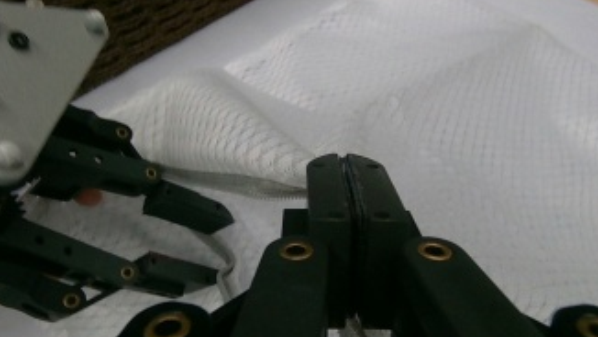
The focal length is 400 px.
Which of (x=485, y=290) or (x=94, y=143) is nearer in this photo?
(x=485, y=290)

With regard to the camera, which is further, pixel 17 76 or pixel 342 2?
pixel 342 2

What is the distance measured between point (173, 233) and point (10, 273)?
8.4 cm

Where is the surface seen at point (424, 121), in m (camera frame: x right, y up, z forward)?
(0.080, 0.030, 0.254)

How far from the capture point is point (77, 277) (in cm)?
15.8

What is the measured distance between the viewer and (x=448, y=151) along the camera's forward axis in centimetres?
24.1

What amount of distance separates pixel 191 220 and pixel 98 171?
0.050 meters

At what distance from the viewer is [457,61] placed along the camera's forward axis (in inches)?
11.12

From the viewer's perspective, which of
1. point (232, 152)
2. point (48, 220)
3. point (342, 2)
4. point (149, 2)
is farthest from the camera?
point (342, 2)

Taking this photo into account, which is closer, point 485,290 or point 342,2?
point 485,290

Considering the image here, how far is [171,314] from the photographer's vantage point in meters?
0.061

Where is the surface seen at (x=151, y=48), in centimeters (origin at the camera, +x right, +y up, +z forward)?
(-10.6, 8.6, 28.8)

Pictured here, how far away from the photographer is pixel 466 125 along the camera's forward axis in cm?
25.1

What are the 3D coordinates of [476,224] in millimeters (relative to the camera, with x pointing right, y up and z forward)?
(97, -31, 216)

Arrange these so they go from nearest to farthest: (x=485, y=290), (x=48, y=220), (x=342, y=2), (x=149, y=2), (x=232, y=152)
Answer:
(x=485, y=290) < (x=232, y=152) < (x=48, y=220) < (x=149, y=2) < (x=342, y=2)

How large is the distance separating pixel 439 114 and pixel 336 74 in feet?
0.247

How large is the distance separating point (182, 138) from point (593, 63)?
28.8 cm

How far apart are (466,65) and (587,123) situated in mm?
86

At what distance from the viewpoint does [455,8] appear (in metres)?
0.315

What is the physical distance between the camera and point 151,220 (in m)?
0.222

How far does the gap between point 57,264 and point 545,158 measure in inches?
10.24

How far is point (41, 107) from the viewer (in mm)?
122

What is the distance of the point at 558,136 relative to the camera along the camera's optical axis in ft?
0.812
